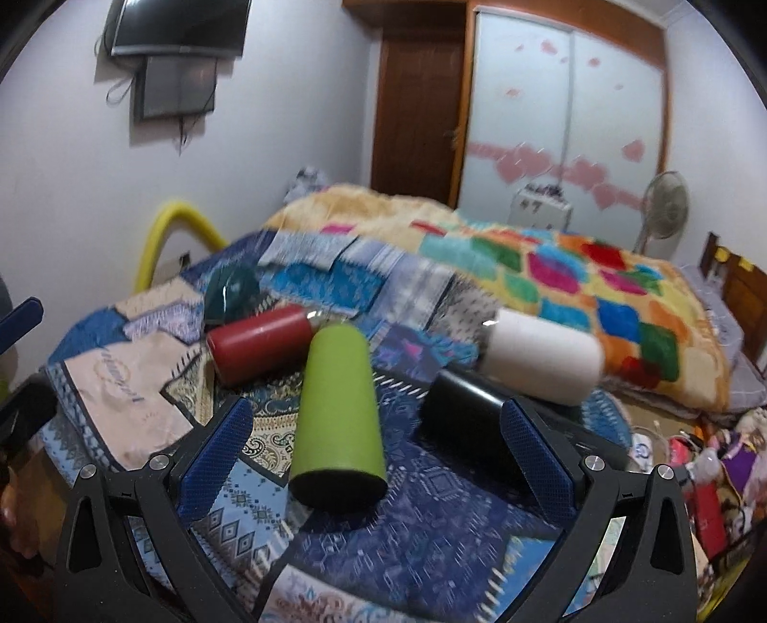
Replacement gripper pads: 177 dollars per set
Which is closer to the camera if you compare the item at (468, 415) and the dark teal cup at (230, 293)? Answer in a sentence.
The item at (468, 415) is closer to the camera.
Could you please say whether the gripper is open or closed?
It is open
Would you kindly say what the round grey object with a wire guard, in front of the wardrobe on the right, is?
It is an electric fan.
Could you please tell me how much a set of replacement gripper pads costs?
A set of replacement gripper pads costs 177 dollars.
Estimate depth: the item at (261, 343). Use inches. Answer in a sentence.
I'd say 10.8 in.
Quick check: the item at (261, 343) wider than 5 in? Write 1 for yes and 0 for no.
0
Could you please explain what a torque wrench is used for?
A torque wrench is used to tighten a bolt or nut to a specific torque.
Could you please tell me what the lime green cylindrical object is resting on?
A patchwork-patterned cloth
